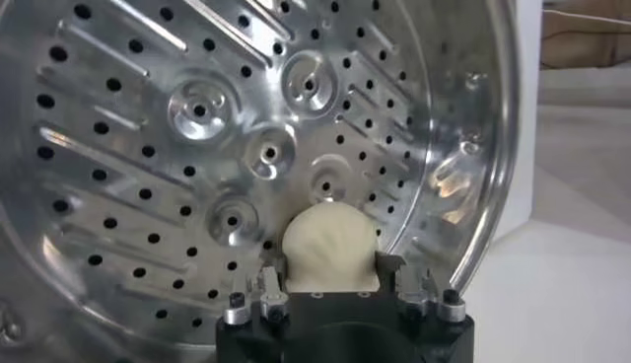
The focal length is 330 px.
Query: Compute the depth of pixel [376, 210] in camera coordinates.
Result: It's 0.268 m away.
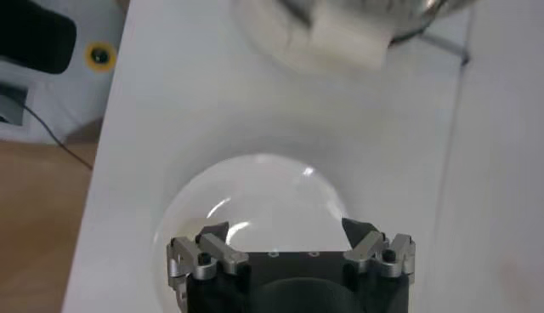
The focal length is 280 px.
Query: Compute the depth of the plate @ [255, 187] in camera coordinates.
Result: It's 0.438 m away.
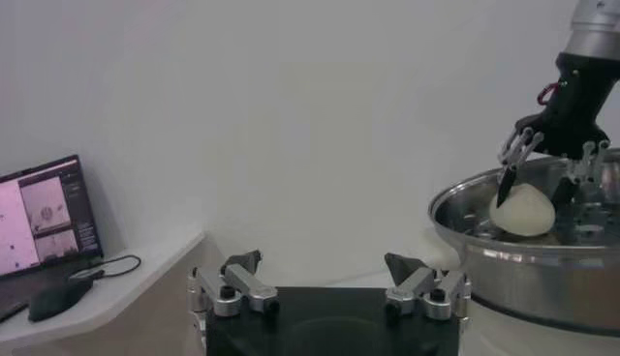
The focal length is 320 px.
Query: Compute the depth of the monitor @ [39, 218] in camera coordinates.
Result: It's 0.772 m away.
